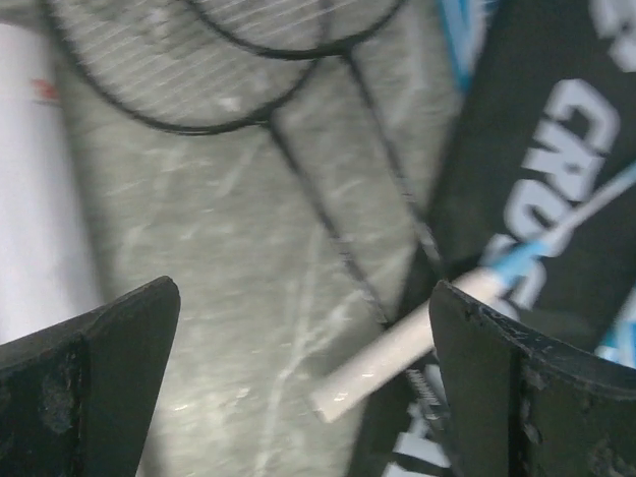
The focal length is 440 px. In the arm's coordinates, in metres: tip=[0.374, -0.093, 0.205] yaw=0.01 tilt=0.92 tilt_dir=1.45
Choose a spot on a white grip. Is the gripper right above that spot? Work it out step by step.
White grip: pixel (403, 344)
Spot straight below the gripper: (270, 262)
Offset right in the picture ≈ 0.093 m
Offset up in the picture ≈ -0.057 m
Picture right, in the arm's axes = (cos(yaw), sin(yaw)) = (cos(0.01), sin(0.01)) = (1.000, 0.010)
Picture up, in the arm's axes = (-sin(yaw), cos(yaw)) = (-0.010, 1.000)
Move = offset right × picture right + offset up × picture up = 0.093 × (1.000, 0.010) + (-0.057) × (-0.010, 1.000) = (0.094, -0.056) m
New position = tip + move = (0.374, -0.093) + (0.094, -0.056) = (0.468, -0.149) m
Distance to move = √(0.094² + (-0.056)²) = 0.109 m
Lined up (within 0.02 m)? 0.109 ≥ 0.02, so no
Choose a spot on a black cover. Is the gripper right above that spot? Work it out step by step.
Black cover: pixel (547, 49)
Spot straight below the gripper: (270, 262)
Offset right in the picture ≈ 0.204 m
Offset up in the picture ≈ 0.163 m
Picture right, in the arm's axes = (cos(yaw), sin(yaw)) = (cos(0.01), sin(0.01)) = (1.000, 0.010)
Picture up, in the arm's axes = (-sin(yaw), cos(yaw)) = (-0.010, 1.000)
Move = offset right × picture right + offset up × picture up = 0.204 × (1.000, 0.010) + 0.163 × (-0.010, 1.000) = (0.202, 0.165) m
New position = tip + move = (0.374, -0.093) + (0.202, 0.165) = (0.576, 0.072) m
Distance to move = √(0.202² + 0.165²) = 0.261 m
Lined up (within 0.02 m)? 0.261 ≥ 0.02, so no
